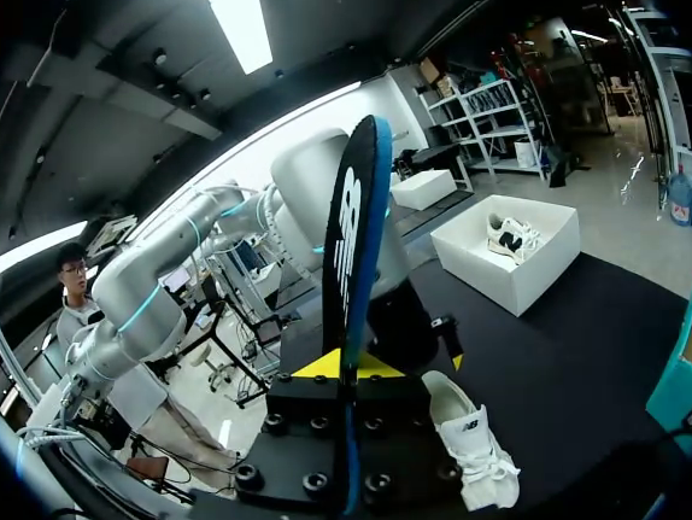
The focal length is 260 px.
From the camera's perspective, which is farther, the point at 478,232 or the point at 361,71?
the point at 361,71

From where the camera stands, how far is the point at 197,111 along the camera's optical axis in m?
2.857

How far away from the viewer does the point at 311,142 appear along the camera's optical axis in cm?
22.8

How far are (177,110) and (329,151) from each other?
340.2cm

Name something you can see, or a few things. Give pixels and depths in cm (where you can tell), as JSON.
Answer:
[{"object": "insole", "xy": [349, 298]}, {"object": "shoe", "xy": [470, 448], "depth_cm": 24.1}, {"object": "white open box", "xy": [496, 280], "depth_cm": 51.8}]

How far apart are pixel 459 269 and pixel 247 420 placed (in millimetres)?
1965

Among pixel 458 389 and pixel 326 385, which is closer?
pixel 326 385

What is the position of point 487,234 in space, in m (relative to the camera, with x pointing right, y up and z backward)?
(0.505, 0.089, -0.801)

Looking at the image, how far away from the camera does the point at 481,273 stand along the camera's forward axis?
1.884ft

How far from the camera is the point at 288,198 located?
250mm

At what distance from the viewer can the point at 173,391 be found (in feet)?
8.751

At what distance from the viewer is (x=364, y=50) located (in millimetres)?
3779

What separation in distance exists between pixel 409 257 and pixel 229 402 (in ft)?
7.120

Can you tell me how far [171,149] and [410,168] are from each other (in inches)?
177.66

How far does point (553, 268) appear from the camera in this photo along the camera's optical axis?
1.539 ft

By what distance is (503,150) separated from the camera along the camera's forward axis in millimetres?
3384

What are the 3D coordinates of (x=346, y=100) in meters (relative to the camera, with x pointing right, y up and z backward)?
(0.001, 3.041, -4.164)

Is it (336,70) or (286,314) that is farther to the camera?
(336,70)
